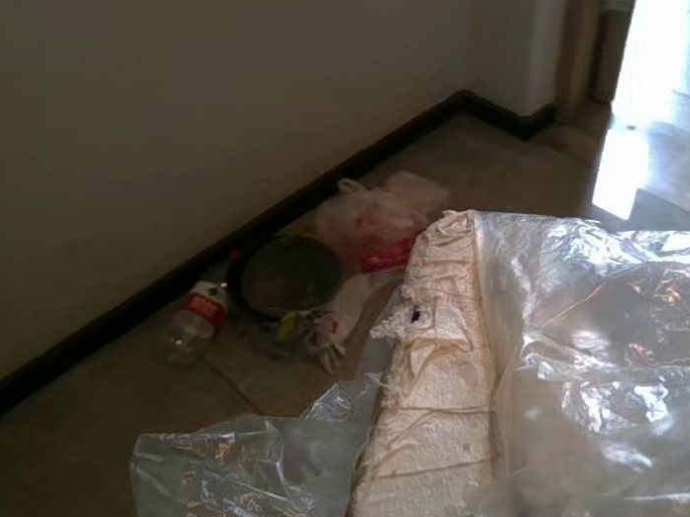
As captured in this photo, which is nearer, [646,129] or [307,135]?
[307,135]

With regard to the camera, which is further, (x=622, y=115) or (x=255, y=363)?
(x=622, y=115)

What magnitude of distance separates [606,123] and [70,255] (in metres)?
1.051

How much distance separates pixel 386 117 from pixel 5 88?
0.658 m

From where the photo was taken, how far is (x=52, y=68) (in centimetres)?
76.8

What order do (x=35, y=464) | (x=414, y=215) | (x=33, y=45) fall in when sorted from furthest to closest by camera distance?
(x=414, y=215), (x=35, y=464), (x=33, y=45)

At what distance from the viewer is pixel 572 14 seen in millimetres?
1177

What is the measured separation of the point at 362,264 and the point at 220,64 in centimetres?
35.2

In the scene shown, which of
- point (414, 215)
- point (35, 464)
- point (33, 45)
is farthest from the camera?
point (414, 215)

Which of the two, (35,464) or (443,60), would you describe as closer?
(35,464)

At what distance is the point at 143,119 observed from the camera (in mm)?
890

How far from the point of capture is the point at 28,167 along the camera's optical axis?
2.668 ft

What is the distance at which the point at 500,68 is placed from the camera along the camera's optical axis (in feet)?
4.190

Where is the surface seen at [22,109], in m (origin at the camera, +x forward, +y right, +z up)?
(0.773, -0.358, 0.167)

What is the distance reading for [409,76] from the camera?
1.215m

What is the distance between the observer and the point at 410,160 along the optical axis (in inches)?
50.50

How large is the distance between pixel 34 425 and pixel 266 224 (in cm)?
45.8

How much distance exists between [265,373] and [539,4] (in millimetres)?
805

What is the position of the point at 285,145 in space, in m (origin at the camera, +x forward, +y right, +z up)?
(1.085, -0.095, 0.187)

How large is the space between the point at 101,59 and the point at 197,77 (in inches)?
5.35

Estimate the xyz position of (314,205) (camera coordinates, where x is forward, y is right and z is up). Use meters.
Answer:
(1.199, -0.052, 0.097)

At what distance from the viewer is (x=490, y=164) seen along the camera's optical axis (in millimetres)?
1254

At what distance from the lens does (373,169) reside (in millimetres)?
1269
